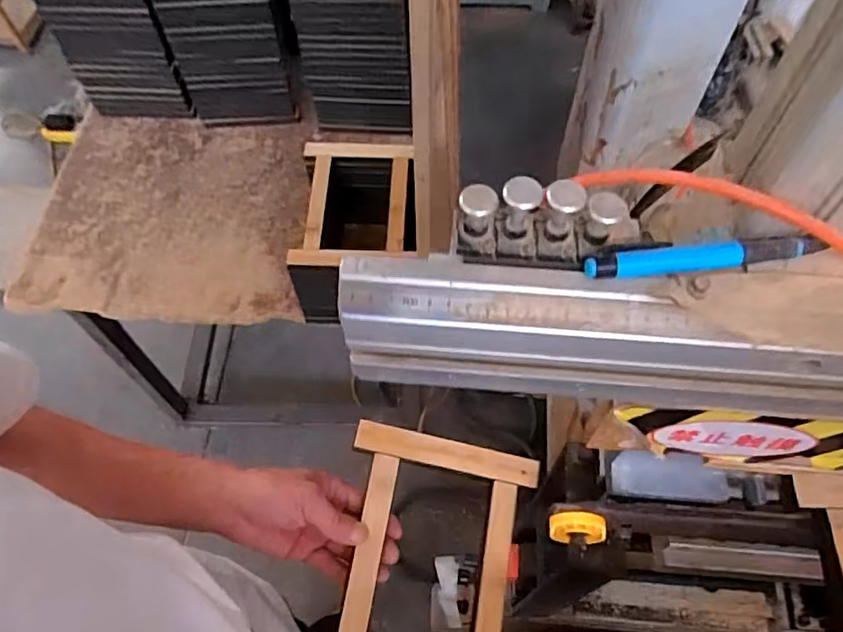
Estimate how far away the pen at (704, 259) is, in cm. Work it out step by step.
Opposite edges: (584, 267), (825, 247)
True size across the view ≈ 12.3 cm
Size in the image = sqrt((825 - 584)^2 + (267 - 247)^2) = 242 px
Focal length ≈ 590 px
Distance from the camera = focal length * true size / size in the image = 590 * 12.3 / 242 = 30.0 cm
